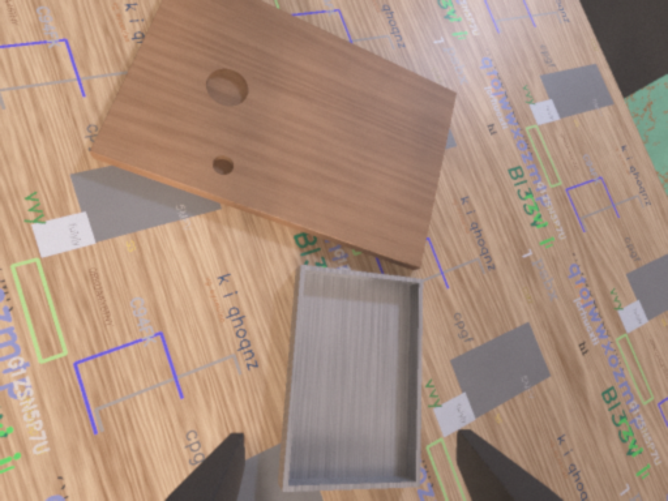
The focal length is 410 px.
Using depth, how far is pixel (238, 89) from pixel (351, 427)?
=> approx. 21 cm
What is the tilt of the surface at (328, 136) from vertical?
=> approx. 90 degrees
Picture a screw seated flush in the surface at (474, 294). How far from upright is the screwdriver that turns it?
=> approx. 0 degrees
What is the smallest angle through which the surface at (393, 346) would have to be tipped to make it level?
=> approx. 0 degrees
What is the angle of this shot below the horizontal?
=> approx. 69 degrees
